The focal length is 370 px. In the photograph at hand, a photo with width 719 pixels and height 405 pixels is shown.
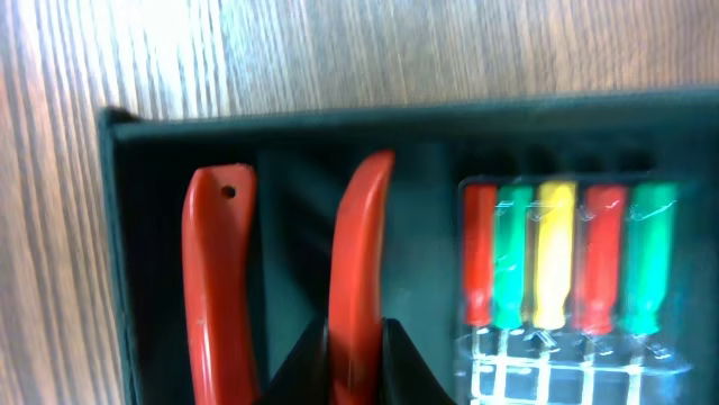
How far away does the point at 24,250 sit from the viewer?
181 millimetres

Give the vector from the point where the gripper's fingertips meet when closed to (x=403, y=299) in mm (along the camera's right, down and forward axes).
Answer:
(19, 5, 52)

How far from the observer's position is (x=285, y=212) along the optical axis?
0.151m

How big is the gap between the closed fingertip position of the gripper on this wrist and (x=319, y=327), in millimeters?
15

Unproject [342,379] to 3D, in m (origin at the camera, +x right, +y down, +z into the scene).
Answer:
(-0.003, 0.037, 0.075)

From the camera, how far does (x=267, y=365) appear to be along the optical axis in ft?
0.513

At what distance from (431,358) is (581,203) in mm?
82

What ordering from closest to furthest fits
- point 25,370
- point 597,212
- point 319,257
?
point 597,212
point 319,257
point 25,370

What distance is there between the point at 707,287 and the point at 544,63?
10.0cm

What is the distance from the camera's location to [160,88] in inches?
6.36

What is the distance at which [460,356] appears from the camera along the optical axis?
146 mm

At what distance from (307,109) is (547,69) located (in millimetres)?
94

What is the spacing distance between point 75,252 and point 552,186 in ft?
0.700

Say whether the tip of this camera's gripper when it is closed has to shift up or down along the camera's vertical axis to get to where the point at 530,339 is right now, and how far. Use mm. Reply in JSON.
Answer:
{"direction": "down", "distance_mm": 18}

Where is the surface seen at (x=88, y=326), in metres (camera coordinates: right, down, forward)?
(-0.133, 0.062, 0.179)

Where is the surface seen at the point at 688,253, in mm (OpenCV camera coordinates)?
(119, 19, 129)

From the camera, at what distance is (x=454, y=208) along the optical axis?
0.457 feet

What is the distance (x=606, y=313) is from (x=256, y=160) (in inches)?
5.72

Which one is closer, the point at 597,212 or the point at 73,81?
the point at 597,212

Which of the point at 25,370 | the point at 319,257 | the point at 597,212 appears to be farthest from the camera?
the point at 25,370

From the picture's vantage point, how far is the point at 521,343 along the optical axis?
142 millimetres

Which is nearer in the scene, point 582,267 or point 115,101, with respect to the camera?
point 582,267

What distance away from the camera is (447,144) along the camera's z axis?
0.137 m

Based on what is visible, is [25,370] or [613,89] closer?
[613,89]

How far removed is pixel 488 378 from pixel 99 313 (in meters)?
0.183

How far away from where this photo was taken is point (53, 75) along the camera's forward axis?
17.0cm

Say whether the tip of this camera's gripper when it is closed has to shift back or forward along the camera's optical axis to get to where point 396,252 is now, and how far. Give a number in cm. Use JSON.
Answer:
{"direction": "forward", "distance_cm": 5.0}
